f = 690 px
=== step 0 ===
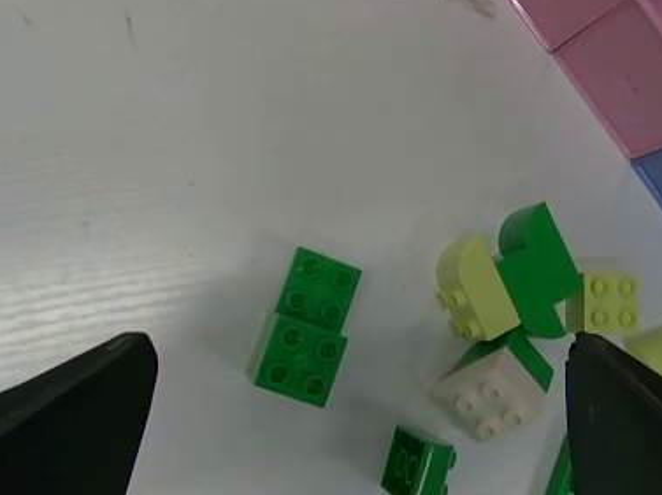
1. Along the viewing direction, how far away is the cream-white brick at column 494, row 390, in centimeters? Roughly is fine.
30 cm
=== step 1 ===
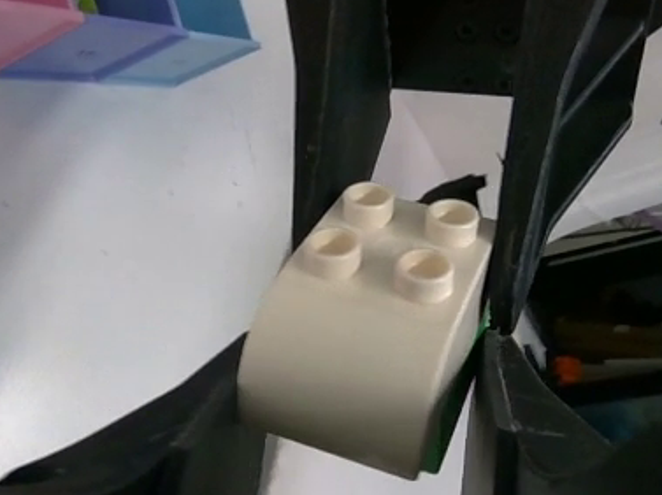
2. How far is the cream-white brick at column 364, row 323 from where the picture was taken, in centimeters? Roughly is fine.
11 cm
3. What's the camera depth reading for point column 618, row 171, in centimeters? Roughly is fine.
47 cm
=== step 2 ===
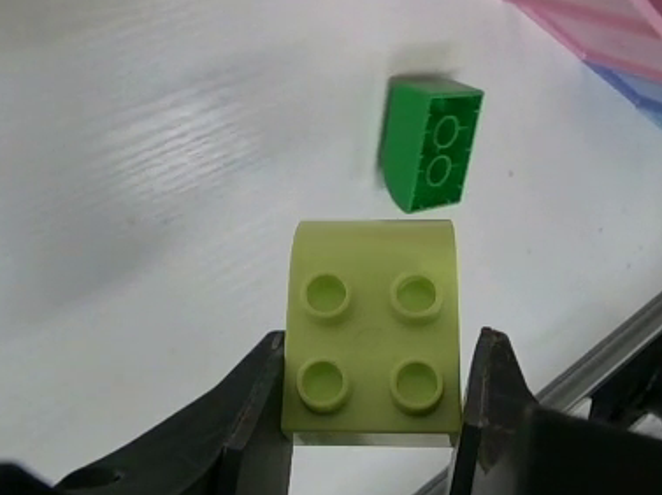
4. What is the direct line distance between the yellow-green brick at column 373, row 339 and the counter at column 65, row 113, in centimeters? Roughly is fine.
12 cm
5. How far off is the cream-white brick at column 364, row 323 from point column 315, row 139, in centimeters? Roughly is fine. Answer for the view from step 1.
4 cm
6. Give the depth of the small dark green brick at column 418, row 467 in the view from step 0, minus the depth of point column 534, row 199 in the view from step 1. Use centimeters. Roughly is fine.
17 cm
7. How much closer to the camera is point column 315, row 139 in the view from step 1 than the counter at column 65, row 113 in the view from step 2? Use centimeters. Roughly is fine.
6 cm
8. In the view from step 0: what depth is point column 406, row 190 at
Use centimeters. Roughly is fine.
35 cm
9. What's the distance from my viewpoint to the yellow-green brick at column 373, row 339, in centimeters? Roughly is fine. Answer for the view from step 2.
12 cm
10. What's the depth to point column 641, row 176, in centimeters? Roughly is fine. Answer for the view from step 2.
44 cm
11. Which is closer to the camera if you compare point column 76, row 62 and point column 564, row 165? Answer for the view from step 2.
point column 76, row 62
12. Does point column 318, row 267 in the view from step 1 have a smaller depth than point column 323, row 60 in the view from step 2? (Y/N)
Y
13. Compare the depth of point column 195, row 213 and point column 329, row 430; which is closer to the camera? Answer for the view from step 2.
point column 329, row 430
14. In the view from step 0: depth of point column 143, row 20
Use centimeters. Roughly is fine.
33 cm
